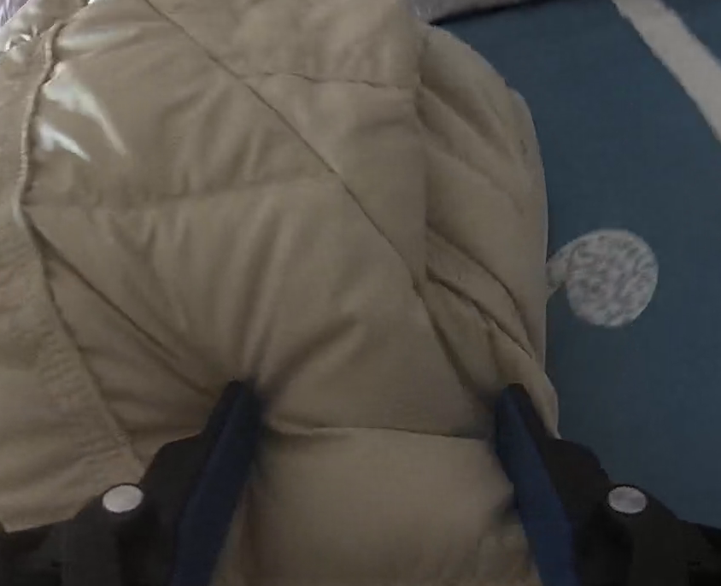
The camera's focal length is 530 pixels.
What's the length of the vector from the point at <676, 267> to the point at <301, 560>?
1. 28.3 cm 2. 14.1 cm
Answer: 2. 14.1 cm
I'd like to know which is nearer the camera: the point at <676, 267> or the point at <92, 527>.
1. the point at <92, 527> 2. the point at <676, 267>
Answer: 1. the point at <92, 527>
Find the distance between the point at <137, 523> and the point at <97, 421>.
1. 2.0 cm 2. 3.9 cm
Answer: 2. 3.9 cm
Of the two, the point at <518, 304> and the point at <137, 523>, which one is farther back?
1. the point at <137, 523> 2. the point at <518, 304>
Answer: 2. the point at <518, 304>
